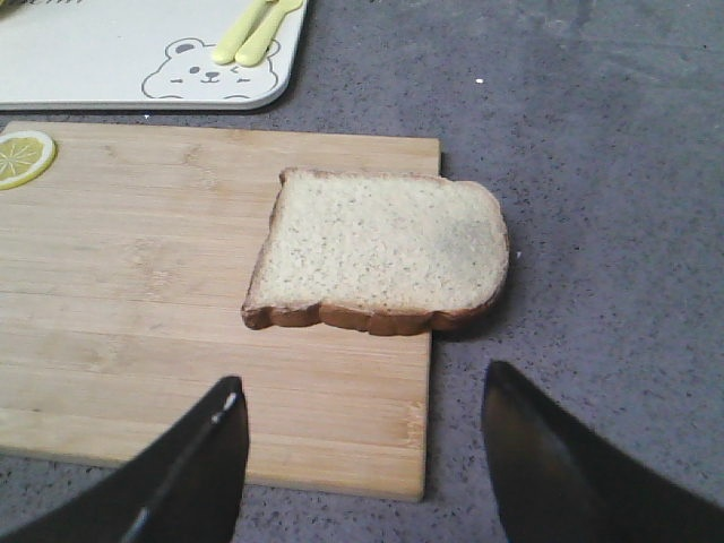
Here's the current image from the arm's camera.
Compute the depth of the bear drawing at x=209, y=68 in camera coordinates. Tell me briefly.

Depth: 48.3 cm.

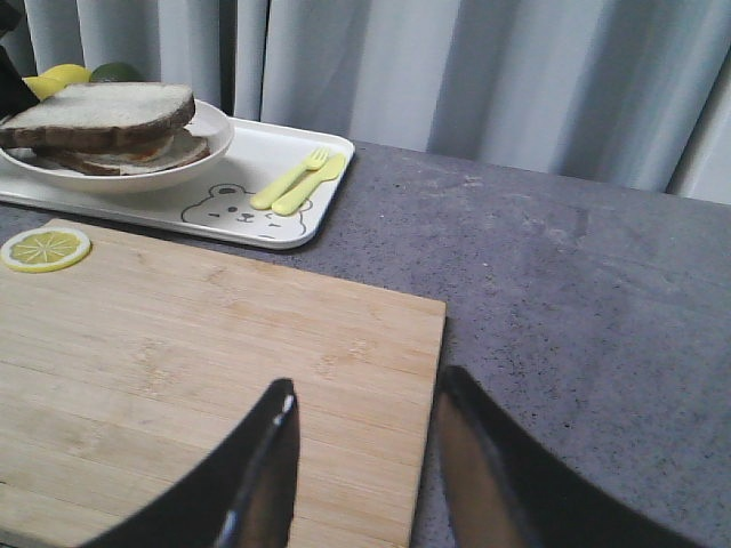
Compute the depth of the sandwich at x=97, y=120 in camera coordinates. Tell me briefly.

Depth: 46.6 cm.

